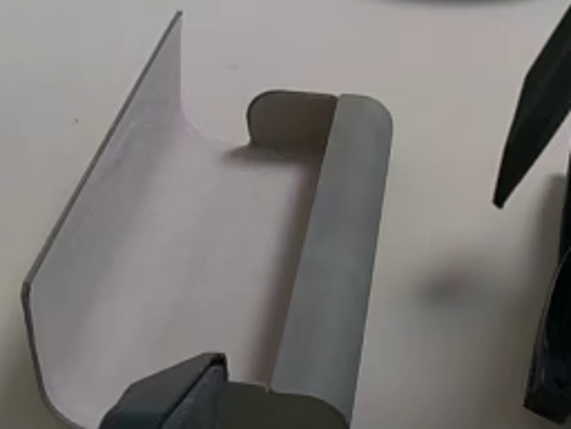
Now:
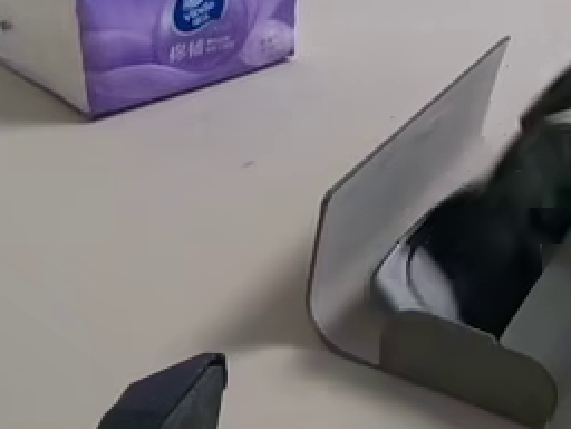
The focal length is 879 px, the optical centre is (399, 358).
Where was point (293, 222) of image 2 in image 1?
out of view
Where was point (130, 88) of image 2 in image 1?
out of view
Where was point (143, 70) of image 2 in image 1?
out of view
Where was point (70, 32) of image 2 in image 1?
out of view
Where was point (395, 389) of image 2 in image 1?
out of view
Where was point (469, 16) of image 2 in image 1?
out of view
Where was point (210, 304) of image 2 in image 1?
out of view
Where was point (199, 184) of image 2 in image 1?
out of view
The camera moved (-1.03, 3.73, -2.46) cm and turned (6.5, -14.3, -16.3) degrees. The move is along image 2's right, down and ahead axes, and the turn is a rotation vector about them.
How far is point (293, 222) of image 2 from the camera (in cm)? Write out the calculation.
In image 1: out of view, so can't triangulate
Depth ≈ 34.4 cm
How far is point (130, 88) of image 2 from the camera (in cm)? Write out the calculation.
In image 1: out of view, so can't triangulate
Depth ≈ 38.8 cm
